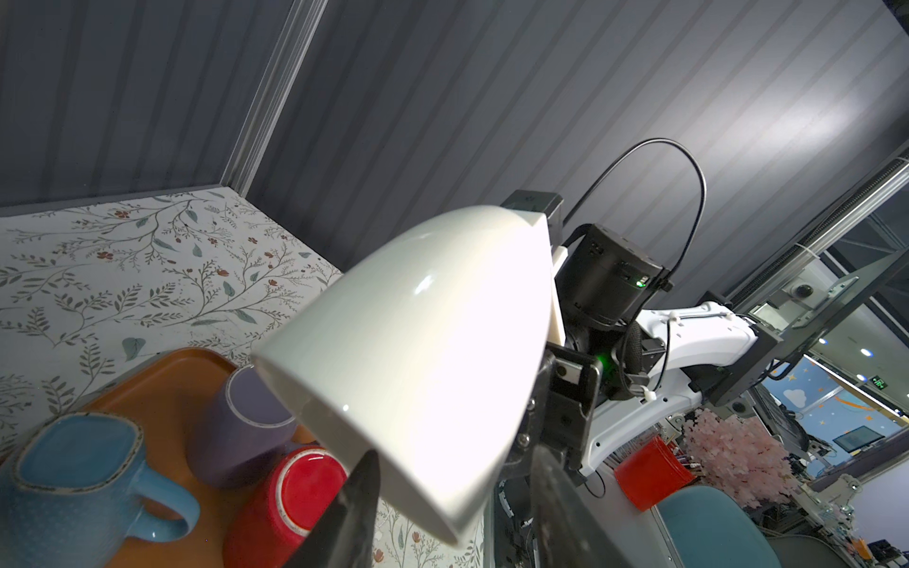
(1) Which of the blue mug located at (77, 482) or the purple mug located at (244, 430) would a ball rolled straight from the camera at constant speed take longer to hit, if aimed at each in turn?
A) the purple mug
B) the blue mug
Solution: A
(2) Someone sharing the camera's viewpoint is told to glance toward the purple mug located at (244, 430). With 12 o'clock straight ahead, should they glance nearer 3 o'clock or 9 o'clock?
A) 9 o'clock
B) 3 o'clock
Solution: A
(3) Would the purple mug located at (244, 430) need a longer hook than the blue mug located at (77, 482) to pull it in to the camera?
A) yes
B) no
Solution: A
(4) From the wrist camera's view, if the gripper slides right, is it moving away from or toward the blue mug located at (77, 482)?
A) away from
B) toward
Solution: A
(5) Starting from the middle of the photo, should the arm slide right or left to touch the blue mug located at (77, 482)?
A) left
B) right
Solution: A
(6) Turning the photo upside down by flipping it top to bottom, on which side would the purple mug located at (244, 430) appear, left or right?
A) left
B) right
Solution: A
